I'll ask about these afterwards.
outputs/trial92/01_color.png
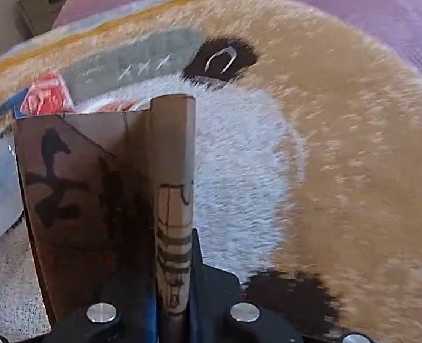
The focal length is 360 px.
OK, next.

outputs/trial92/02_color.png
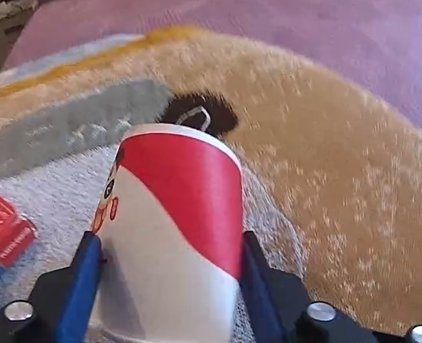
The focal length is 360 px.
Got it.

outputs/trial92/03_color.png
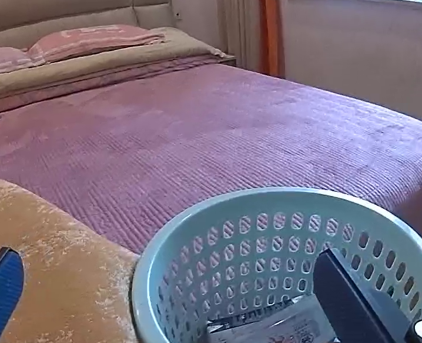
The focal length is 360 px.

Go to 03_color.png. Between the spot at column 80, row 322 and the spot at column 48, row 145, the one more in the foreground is the spot at column 80, row 322.
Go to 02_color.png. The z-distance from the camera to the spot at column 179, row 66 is 25.3 centimetres.
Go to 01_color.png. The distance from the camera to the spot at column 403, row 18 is 58.5 centimetres.
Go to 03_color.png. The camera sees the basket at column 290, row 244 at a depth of 41.2 centimetres.
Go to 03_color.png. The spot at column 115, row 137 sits 101.2 centimetres from the camera.
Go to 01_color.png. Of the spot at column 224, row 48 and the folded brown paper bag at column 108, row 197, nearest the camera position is the folded brown paper bag at column 108, row 197.
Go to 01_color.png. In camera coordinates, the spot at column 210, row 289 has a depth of 9.1 centimetres.
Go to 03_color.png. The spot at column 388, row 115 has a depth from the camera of 111.2 centimetres.
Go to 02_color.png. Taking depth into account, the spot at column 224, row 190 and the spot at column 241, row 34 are 67.9 centimetres apart.
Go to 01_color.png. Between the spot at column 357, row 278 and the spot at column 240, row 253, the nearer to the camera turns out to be the spot at column 357, row 278.
